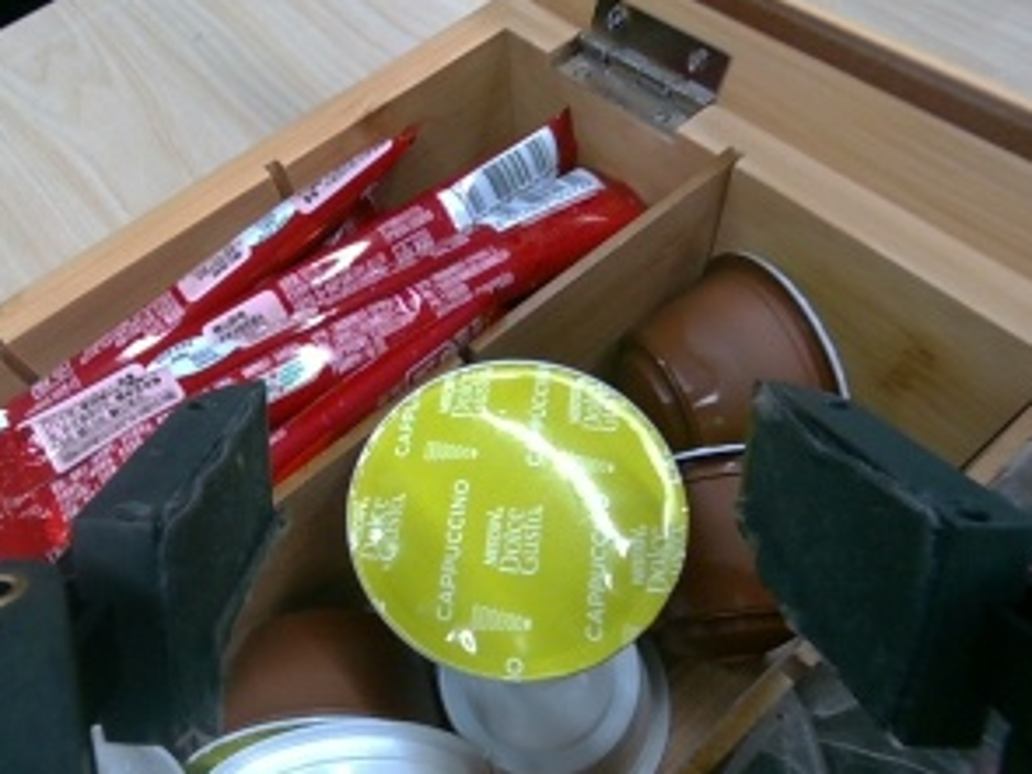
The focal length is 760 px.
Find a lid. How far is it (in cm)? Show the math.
Pixel: (516, 492)
Edge pixels: (348, 520), (687, 520)
Apparent size = 687 - 348 = 339 px
Physical size ≈ 5.3 cm
Depth = focal length · physical size / apparent size = 760 · 5.3 / 339 = 11.9 cm
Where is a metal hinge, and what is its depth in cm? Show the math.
Pixel: (638, 61)
Edge pixels: (623, 108), (670, 25)
Apparent size = √((670 - 623)² + (108 - 25)²) = 95 px
Physical size ≈ 2.0 cm
Depth = focal length · physical size / apparent size = 760 · 2.0 / 95 = 16.0 cm
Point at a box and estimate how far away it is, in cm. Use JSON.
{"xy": [984, 264], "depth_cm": 13.1}
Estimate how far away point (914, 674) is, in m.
0.066
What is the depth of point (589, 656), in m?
0.107
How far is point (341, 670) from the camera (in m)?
0.133
